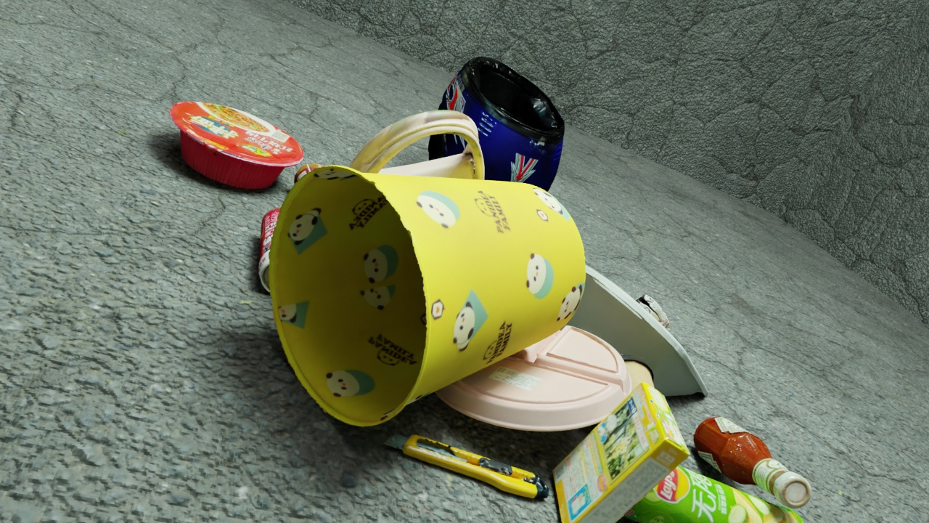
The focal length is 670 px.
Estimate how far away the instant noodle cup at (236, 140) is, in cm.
98.1
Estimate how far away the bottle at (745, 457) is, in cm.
76.3
